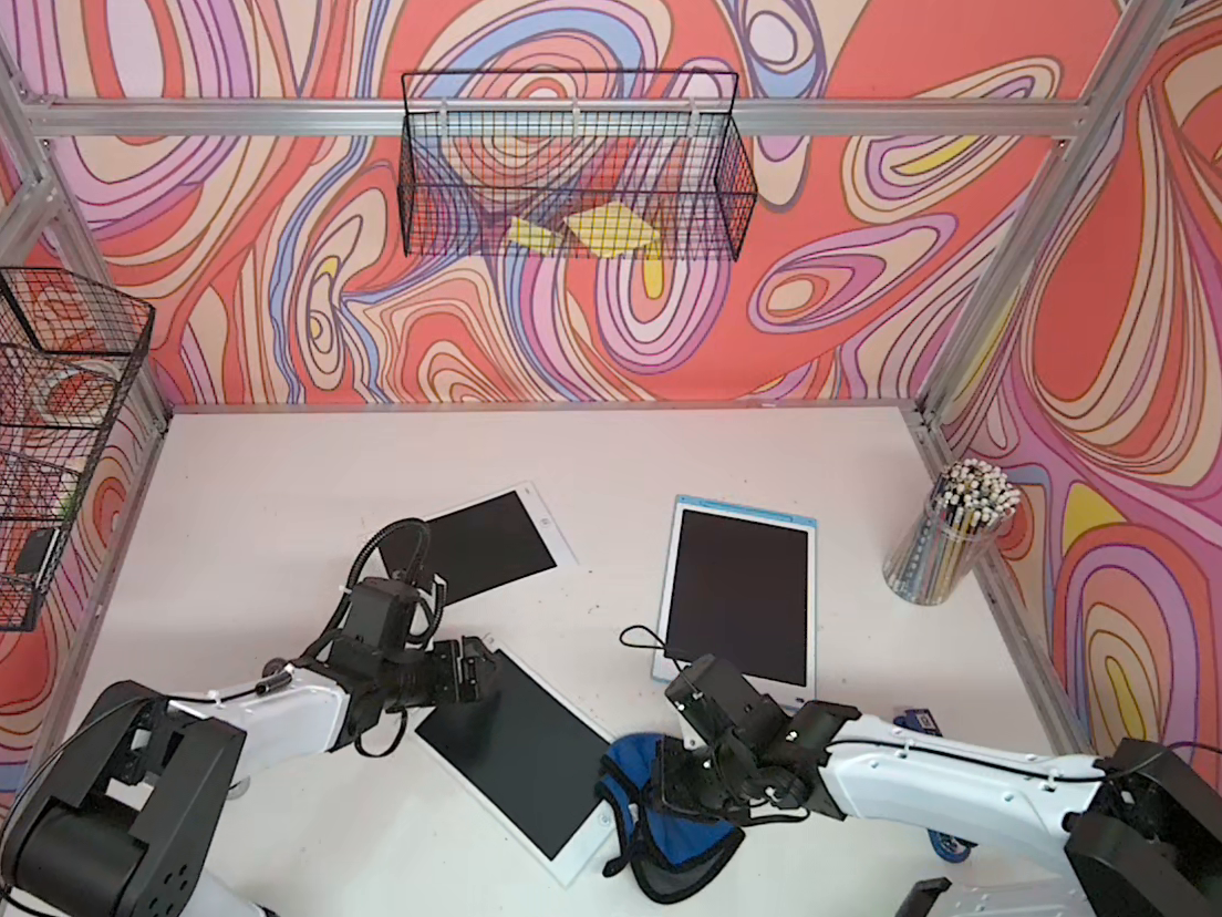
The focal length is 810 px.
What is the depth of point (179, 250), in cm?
106.2
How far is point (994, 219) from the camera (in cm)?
104.4
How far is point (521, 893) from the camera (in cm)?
83.5
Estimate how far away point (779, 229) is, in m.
1.04
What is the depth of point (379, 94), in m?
0.92
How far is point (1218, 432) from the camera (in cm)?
75.9
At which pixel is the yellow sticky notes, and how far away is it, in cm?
(606, 227), 92.3 cm
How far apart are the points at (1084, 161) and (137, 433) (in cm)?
129.6
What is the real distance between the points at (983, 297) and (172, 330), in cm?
114.4
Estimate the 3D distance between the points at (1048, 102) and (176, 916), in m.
1.14
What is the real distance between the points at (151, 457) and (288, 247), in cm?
40.1
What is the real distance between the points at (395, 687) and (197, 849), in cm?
31.7
